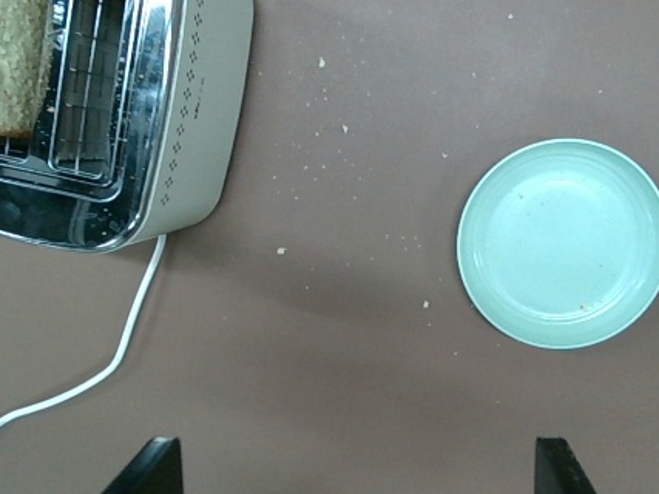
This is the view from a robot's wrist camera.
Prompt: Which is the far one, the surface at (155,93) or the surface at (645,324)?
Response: the surface at (645,324)

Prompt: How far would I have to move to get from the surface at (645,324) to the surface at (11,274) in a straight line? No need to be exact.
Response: about 0.64 meters

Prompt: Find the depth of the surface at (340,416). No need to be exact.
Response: about 0.62 meters

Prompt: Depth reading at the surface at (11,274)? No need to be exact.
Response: about 0.64 meters

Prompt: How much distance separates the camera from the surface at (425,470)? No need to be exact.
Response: about 0.61 meters

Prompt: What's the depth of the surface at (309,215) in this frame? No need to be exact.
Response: about 0.59 meters

